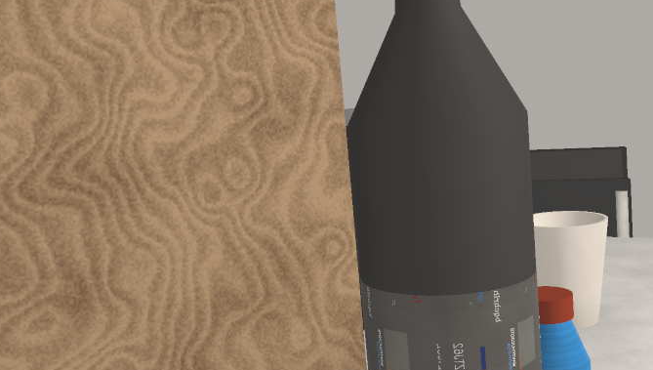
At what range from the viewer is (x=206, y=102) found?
0.574m

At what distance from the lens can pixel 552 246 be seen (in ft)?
2.314

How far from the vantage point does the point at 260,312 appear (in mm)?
607

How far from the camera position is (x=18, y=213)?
515 mm

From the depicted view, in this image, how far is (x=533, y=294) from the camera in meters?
0.352

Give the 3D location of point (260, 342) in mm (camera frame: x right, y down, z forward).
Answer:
(-55, 130, 609)

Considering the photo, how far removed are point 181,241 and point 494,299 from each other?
30.4cm

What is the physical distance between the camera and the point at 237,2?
1.903ft

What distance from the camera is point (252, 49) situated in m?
0.589

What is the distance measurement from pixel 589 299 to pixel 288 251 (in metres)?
0.309

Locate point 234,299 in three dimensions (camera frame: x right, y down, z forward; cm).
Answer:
(-7.4, 9.3, 59.6)

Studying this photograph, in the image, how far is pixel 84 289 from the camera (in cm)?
53.9

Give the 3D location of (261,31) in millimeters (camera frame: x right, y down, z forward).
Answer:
(-53, -123, 591)

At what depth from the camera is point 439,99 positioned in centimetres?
32.6
